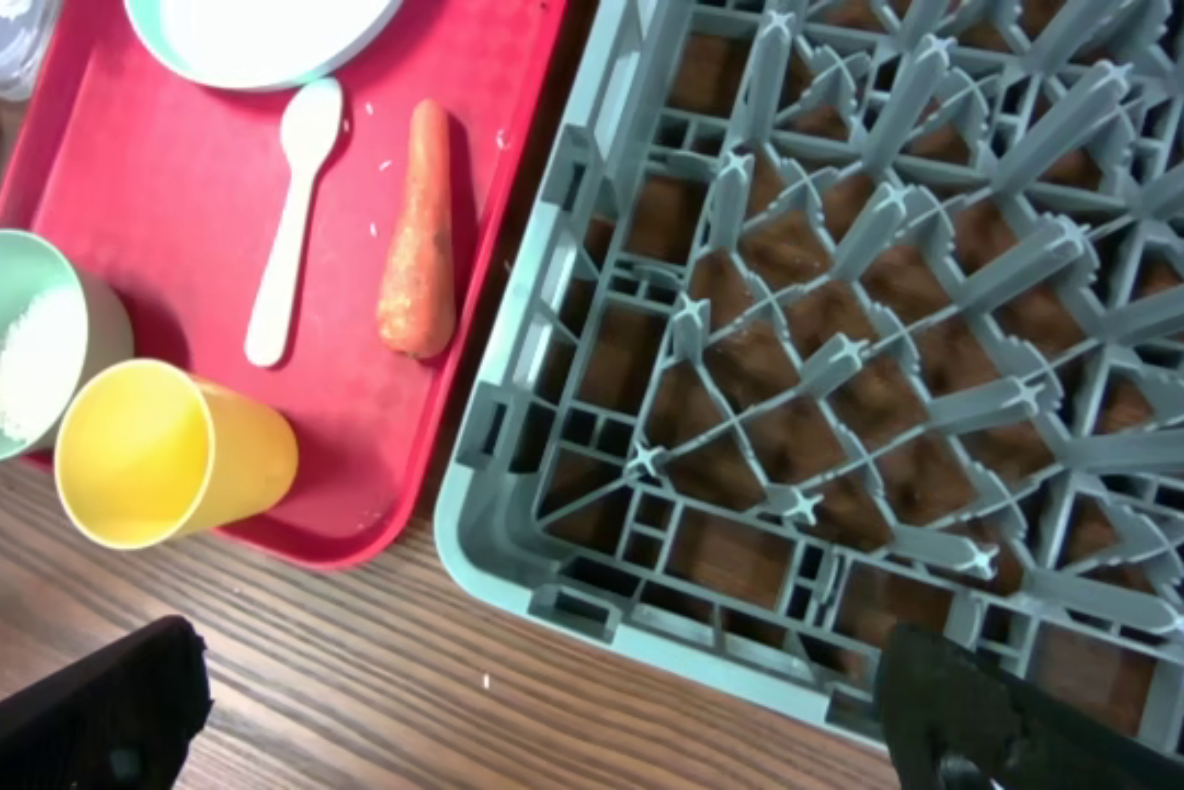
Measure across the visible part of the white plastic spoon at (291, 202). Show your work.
Physical size ≈ 15.3 cm
Edge pixels: (252, 361), (322, 80)
Size in the image = √((322 - 252)² + (361 - 80)²) = 290 px
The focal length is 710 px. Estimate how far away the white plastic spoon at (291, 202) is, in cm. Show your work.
Distance = focal length × physical size / size in the image = 710 × 15.3 / 290 = 37.5 cm
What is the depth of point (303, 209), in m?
0.373
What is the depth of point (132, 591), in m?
0.375
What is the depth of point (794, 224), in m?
0.323
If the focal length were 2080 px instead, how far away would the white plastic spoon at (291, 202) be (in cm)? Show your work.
Distance = focal length × physical size / size in the image = 2080 × 15.3 / 290 = 109.7 cm
